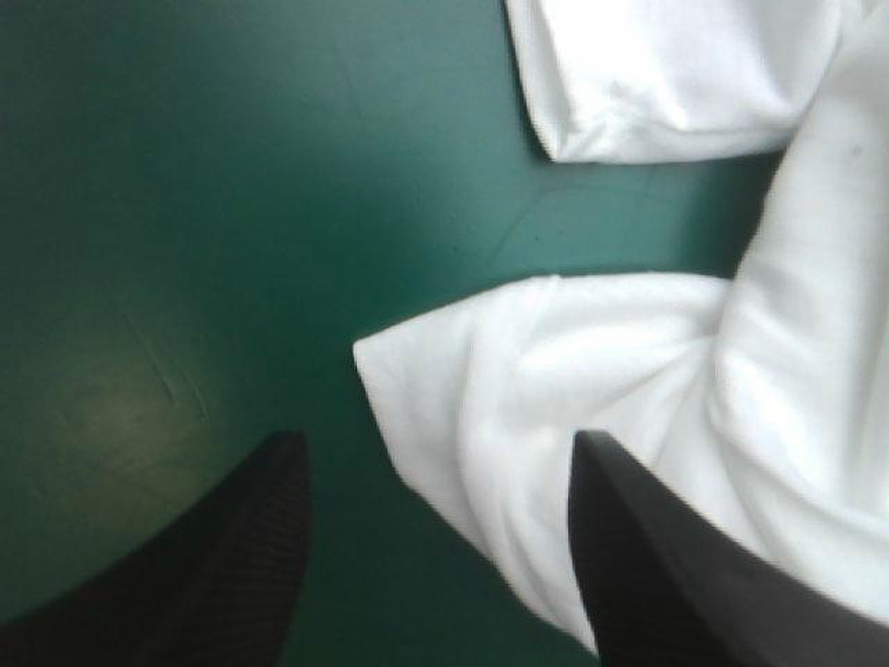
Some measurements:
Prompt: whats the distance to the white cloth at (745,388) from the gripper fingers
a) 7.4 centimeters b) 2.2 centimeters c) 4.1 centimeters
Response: a

